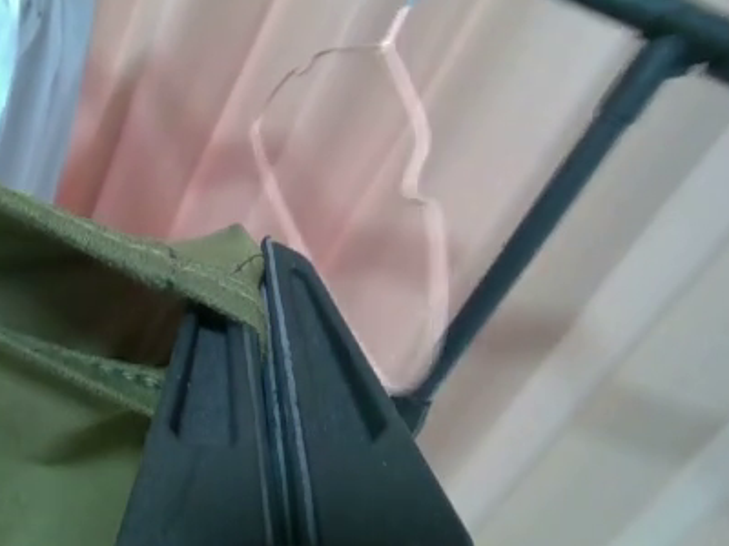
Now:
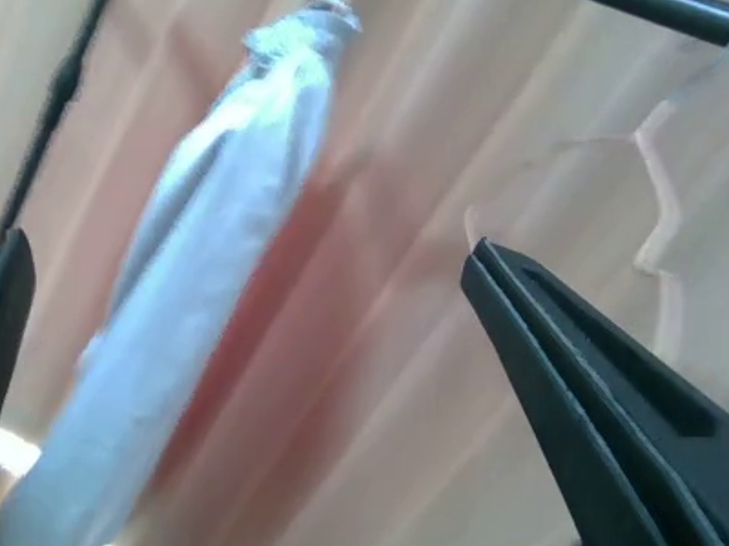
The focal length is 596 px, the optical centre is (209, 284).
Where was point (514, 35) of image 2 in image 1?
out of view
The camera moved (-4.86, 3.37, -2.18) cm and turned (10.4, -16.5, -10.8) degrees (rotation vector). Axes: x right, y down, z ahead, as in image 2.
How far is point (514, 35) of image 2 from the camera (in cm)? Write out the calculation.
Same point in image 1: out of view, so can't triangulate
Depth by eye ≈ 66.2 cm
